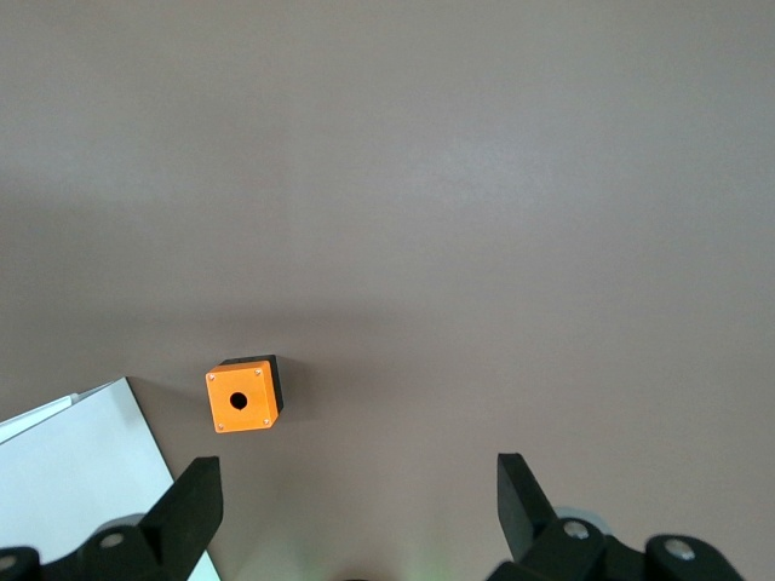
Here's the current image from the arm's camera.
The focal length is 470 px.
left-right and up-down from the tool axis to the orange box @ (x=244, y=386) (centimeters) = 16.2 to the left, 10.0 down
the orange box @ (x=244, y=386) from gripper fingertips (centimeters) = 43.7
